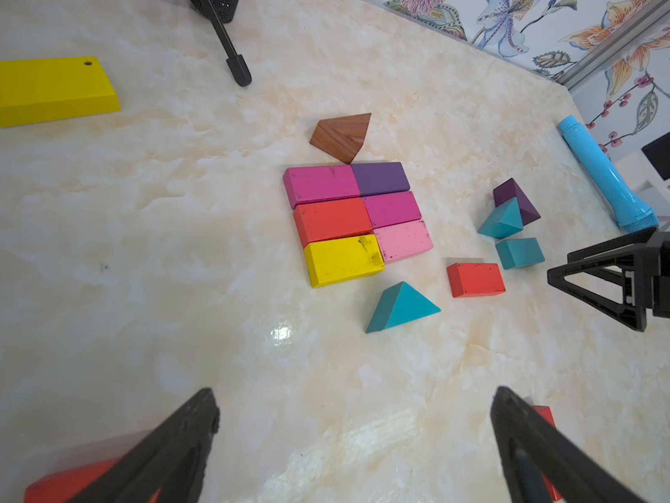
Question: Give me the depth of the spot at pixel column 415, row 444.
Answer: Depth: 8.2 inches.

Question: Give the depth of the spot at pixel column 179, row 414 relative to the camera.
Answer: Depth: 3.3 inches.

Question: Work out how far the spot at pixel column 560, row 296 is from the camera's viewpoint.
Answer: I'd estimate 13.2 inches.

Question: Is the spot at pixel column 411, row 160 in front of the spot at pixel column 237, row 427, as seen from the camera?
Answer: no

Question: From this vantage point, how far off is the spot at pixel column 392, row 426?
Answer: It's roughly 8.1 inches from the lens.

